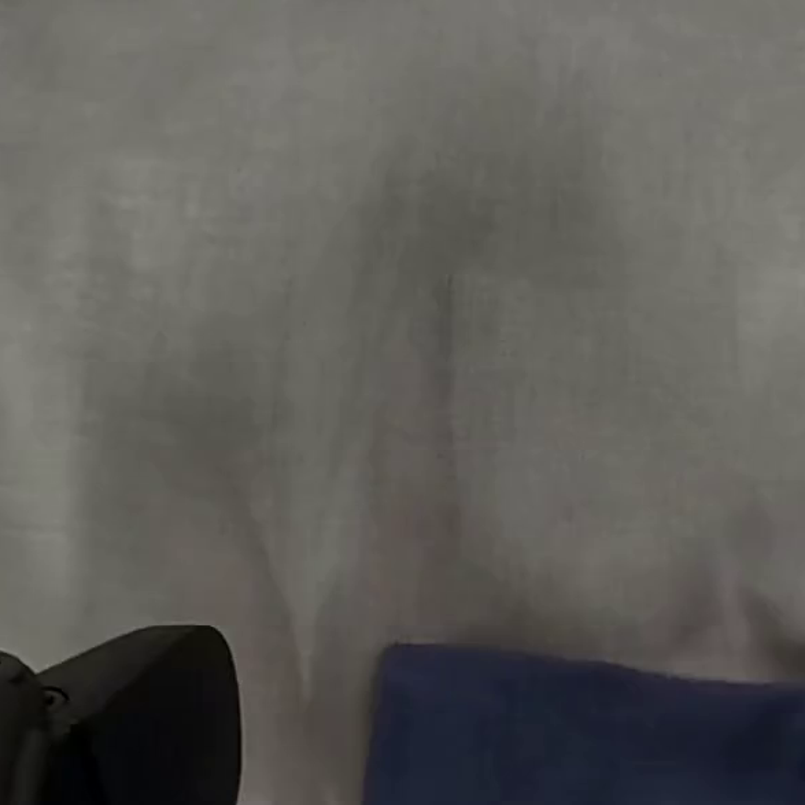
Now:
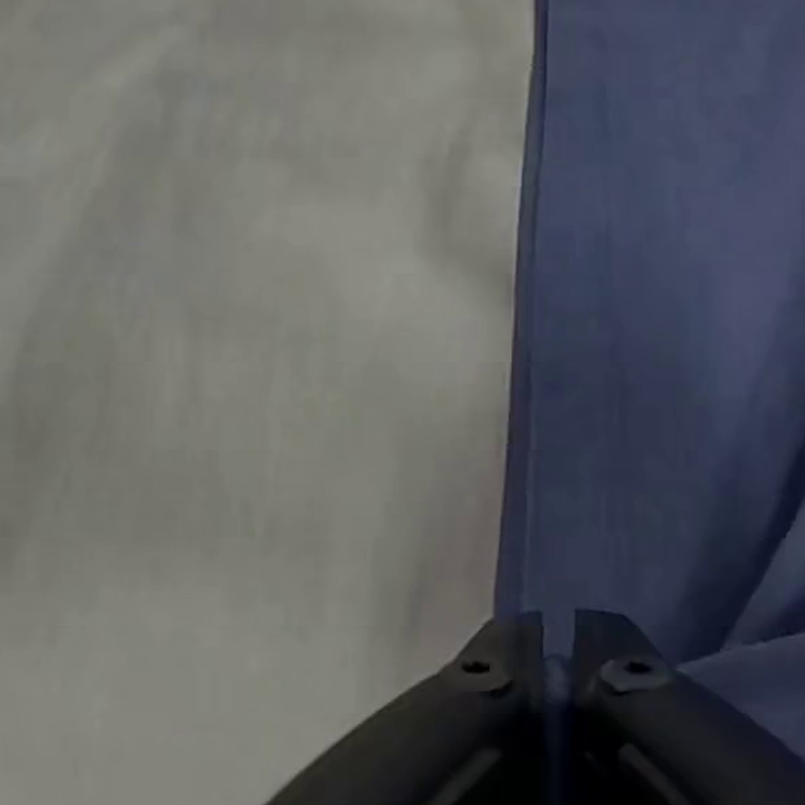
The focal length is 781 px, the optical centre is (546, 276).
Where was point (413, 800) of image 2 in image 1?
on the gripper
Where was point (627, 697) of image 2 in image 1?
on the gripper
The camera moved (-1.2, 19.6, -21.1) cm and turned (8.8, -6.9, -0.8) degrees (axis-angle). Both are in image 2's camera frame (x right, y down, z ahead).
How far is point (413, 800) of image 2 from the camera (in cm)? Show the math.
In image 1: it moves with the camera, so can't triangulate
Depth ≈ 6.4 cm
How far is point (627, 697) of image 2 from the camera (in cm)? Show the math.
In image 1: it moves with the camera, so can't triangulate
Depth ≈ 8.1 cm
